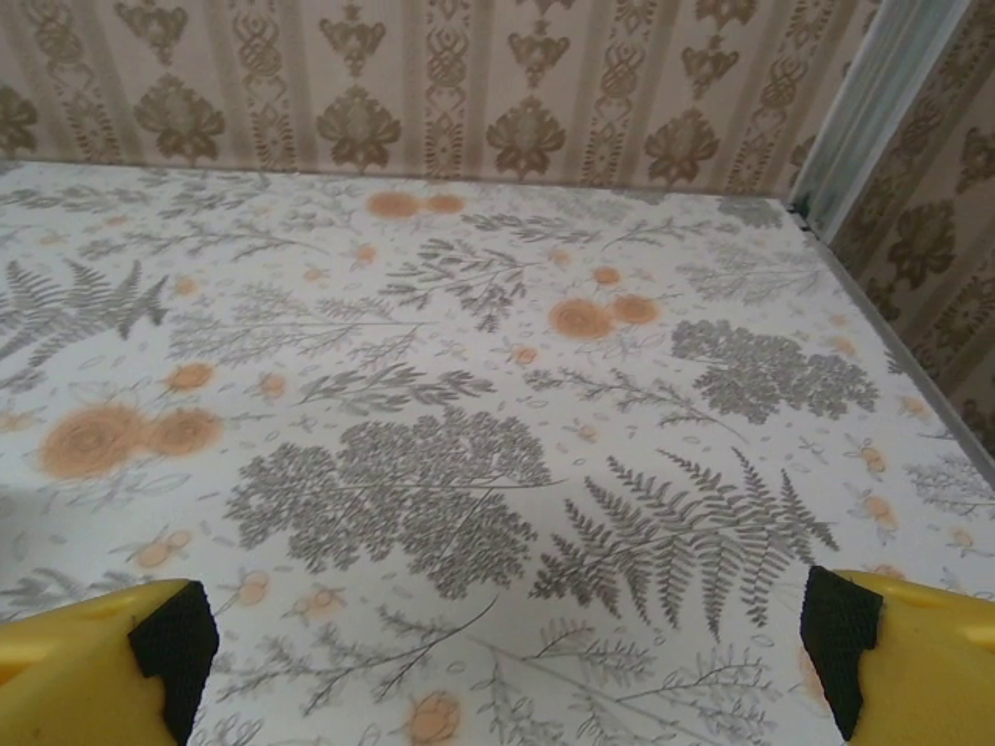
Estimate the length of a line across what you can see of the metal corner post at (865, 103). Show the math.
Actual span ≈ 5.6 cm
Opposite edges: (840, 89), (899, 123)
Apparent span = √((899 - 840)² + (123 - 89)²) = 68 px
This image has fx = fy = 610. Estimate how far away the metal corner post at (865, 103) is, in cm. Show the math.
Distance from the camera = focal length · actual span / apparent span = 610 · 5.6 / 68 = 50.2 cm
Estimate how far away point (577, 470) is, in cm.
31.7
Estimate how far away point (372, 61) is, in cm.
46.7
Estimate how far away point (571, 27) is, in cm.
46.3
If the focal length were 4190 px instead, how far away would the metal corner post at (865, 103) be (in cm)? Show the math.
Distance from the camera = focal length · actual span / apparent span = 4190 · 5.6 / 68 = 345.1 cm
